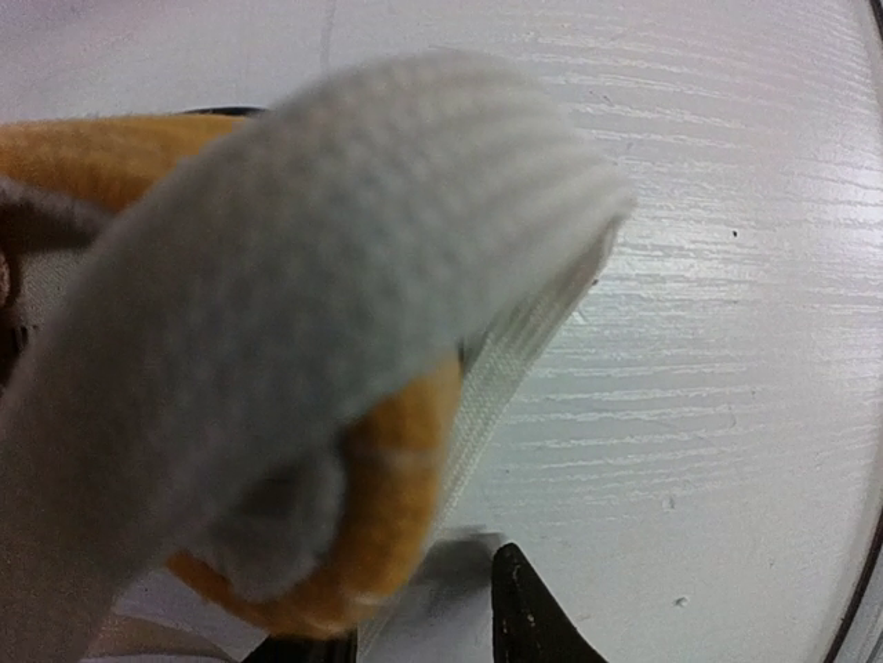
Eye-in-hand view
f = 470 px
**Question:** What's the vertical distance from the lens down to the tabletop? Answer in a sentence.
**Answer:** The camera is at 8.9 cm.

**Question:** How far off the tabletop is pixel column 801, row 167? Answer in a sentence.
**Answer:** It's 0.0 cm up.

